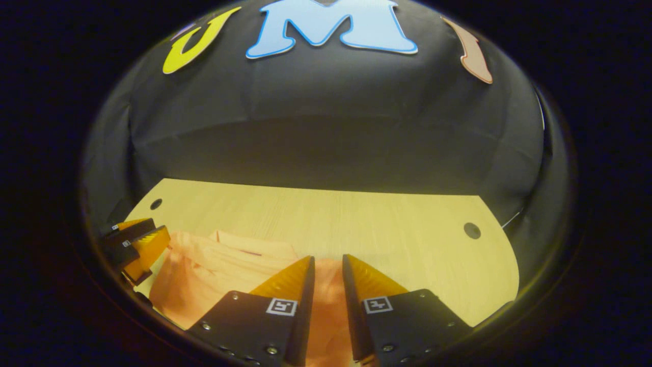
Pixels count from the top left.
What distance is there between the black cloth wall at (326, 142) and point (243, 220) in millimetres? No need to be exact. 239
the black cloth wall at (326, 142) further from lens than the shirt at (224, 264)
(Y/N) Y.
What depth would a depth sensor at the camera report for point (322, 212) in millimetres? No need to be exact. 311
